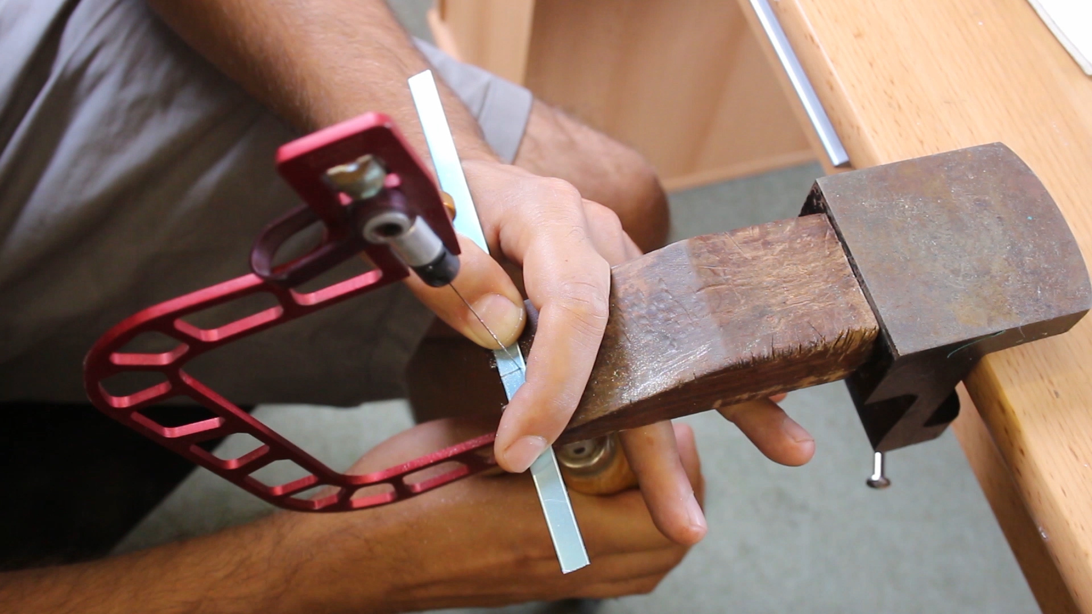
The camera depth at the silver metal strip at (510, 354) is 0.345 meters.
The dark brown wooden block at (726, 326) is roughly 0.055 meters across.
Tip to tip, the silver metal strip at (510, 354) measures about 0.181 meters.
The camera sees the dark brown wooden block at (726, 326) at a depth of 0.317 meters.
